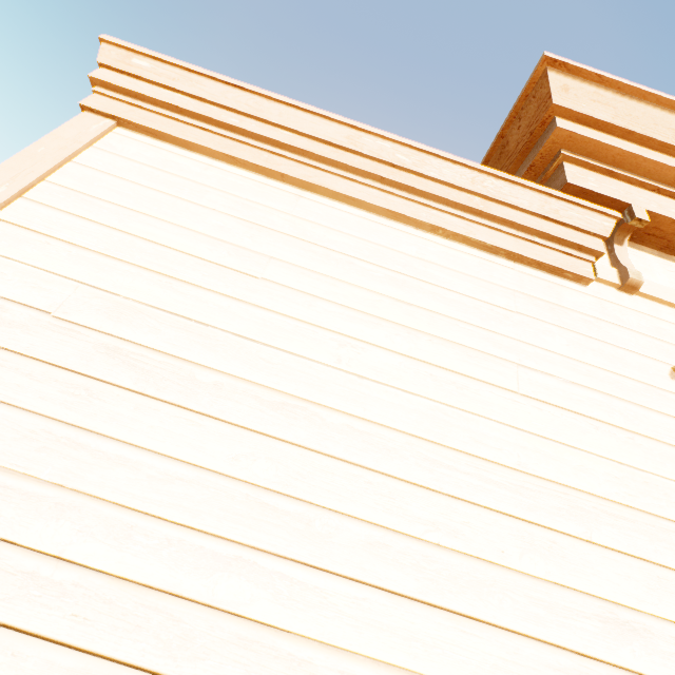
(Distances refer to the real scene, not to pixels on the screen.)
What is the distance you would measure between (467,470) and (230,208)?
1.62 m

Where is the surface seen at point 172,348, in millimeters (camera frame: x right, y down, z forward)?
(-625, 42, 1277)

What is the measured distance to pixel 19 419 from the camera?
3.48ft

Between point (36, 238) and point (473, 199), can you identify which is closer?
point (36, 238)

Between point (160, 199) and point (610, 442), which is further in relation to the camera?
point (160, 199)

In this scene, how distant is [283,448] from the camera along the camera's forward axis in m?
1.16

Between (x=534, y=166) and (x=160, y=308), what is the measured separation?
2.56 meters

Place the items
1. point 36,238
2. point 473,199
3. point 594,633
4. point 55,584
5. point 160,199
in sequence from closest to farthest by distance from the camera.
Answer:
1. point 55,584
2. point 594,633
3. point 36,238
4. point 160,199
5. point 473,199

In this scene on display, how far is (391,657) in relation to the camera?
93cm

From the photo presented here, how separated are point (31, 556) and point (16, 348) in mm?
677

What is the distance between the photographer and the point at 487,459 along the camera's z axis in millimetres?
1284

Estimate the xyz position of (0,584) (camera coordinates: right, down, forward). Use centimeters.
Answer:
(-86, 63, 86)

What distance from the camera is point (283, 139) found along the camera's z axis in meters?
1.95

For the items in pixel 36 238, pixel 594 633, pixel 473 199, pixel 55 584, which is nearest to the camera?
pixel 55 584

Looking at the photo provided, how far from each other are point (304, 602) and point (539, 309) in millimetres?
1674

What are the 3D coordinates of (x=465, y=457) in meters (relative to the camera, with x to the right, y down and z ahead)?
(0.48, 0.45, 1.27)

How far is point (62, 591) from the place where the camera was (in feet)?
2.88

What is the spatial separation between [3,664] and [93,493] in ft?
1.23

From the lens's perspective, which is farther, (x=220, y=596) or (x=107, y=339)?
(x=107, y=339)

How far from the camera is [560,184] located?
217 cm

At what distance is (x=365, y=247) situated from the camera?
177 cm

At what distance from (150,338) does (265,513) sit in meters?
0.77

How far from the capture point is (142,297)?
53.8 inches
